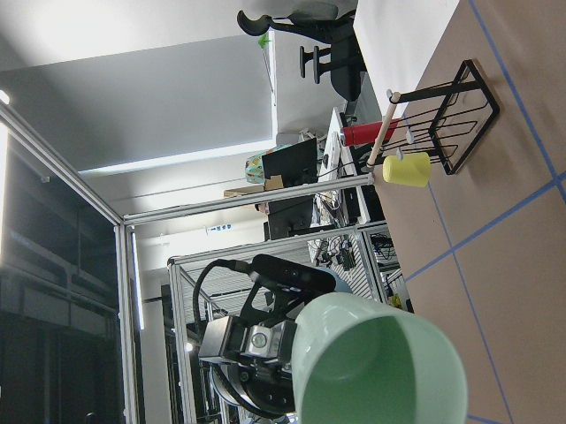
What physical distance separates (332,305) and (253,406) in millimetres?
142

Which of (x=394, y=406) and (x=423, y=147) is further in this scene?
(x=423, y=147)

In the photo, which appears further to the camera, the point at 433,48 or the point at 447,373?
the point at 433,48

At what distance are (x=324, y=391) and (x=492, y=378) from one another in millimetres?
886

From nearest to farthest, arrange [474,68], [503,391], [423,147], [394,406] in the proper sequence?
[394,406] → [474,68] → [503,391] → [423,147]

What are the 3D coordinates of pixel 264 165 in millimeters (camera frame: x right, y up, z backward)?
(-101, 248, -2250)

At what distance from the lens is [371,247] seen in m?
2.035

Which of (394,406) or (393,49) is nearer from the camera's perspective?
(394,406)

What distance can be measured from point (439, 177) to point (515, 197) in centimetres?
27.5

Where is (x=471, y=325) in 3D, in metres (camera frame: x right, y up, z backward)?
(0.451, -0.276, -0.975)

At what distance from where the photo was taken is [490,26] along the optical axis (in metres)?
0.705

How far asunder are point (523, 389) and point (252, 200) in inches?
37.34

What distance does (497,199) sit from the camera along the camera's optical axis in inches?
30.76

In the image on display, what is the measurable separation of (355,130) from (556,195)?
766mm

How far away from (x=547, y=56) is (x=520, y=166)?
18.5cm

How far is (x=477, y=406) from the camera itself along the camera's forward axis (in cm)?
102.4

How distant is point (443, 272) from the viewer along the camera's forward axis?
1.072 meters

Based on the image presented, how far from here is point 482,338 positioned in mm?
940

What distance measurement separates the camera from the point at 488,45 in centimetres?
72.0

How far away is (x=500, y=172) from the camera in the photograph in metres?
0.757

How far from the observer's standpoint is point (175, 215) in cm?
146.6

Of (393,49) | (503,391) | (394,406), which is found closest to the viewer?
(394,406)

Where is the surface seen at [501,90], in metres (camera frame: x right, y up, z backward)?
(0.380, 0.209, -0.708)
